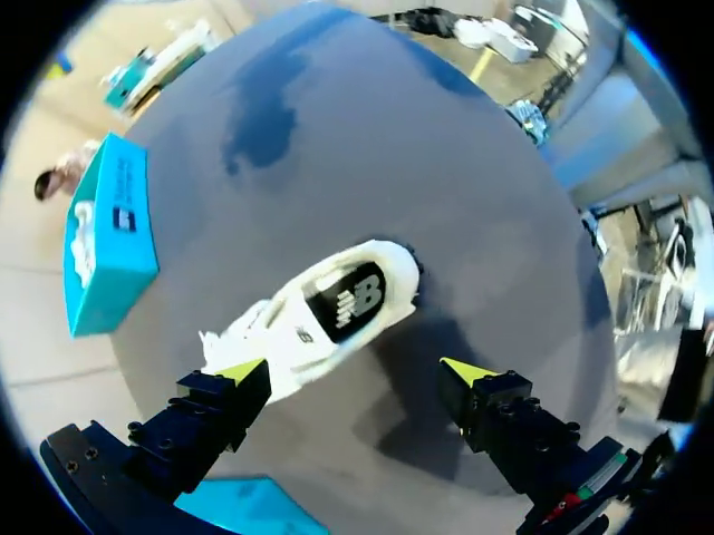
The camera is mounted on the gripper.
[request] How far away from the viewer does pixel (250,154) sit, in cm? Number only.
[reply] 30.4
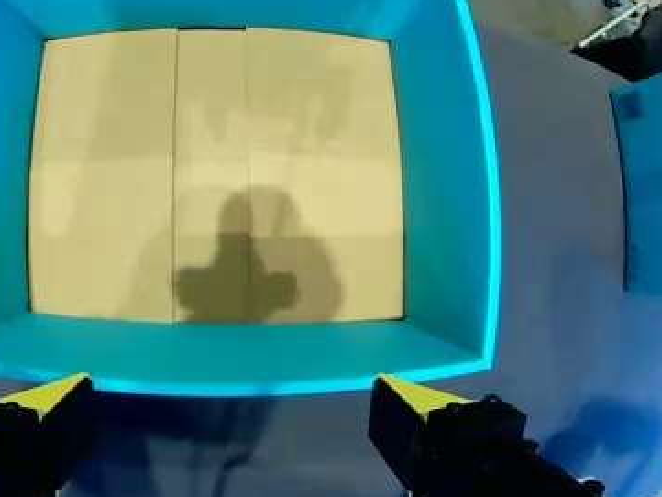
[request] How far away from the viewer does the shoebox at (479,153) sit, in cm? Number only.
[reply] 24.2
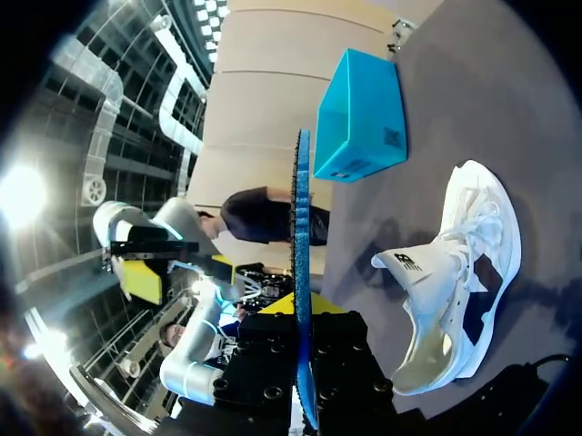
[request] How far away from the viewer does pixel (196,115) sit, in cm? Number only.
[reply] 497.1
